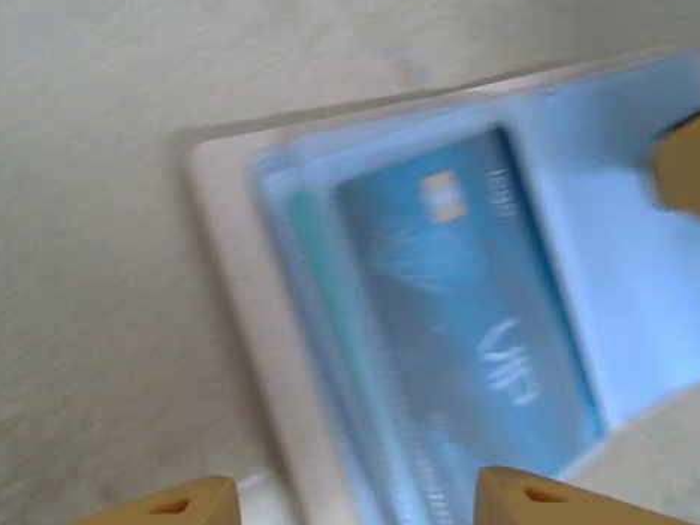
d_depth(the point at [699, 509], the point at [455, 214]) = 2.0 inches.
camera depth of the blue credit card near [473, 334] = 5.4 inches.
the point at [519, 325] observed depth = 5.7 inches.
